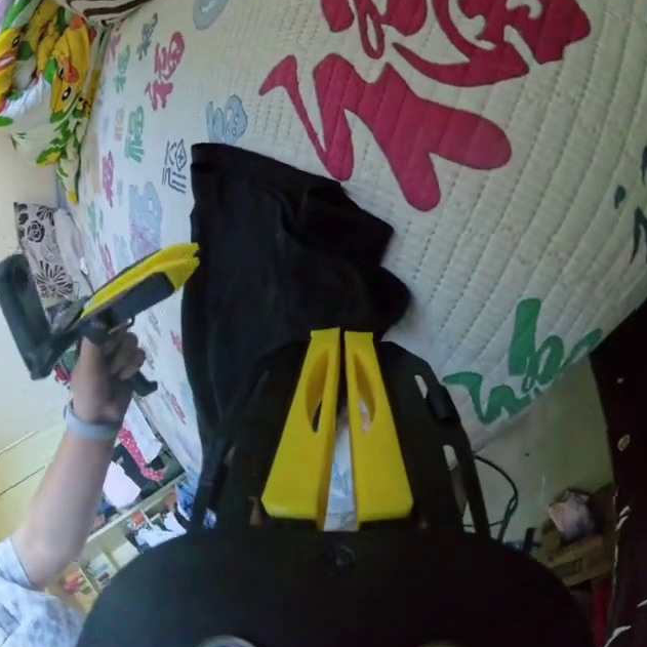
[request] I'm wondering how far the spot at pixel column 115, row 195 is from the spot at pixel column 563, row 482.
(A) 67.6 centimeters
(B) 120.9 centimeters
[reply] (B)
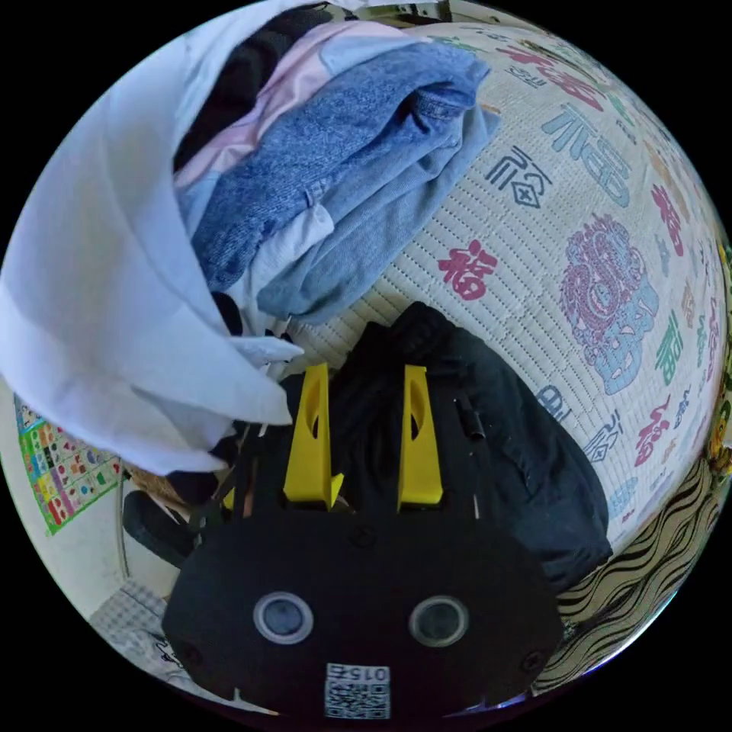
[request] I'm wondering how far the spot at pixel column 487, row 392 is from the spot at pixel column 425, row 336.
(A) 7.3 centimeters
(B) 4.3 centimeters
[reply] (A)
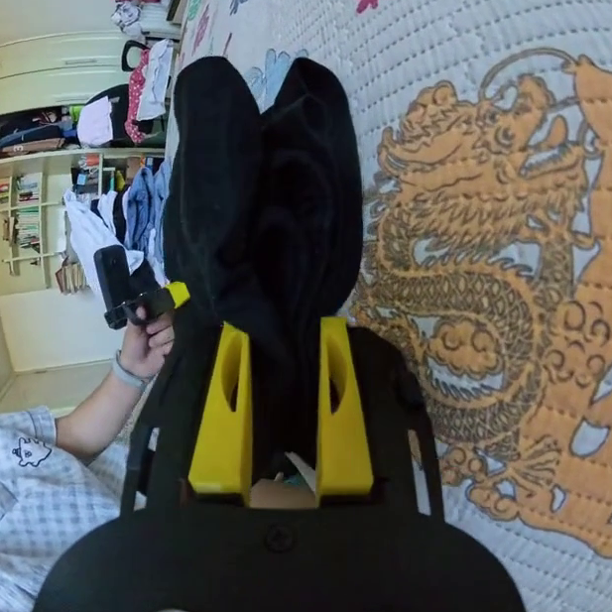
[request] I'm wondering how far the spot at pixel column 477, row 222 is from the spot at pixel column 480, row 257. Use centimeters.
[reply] 1.2 centimeters.
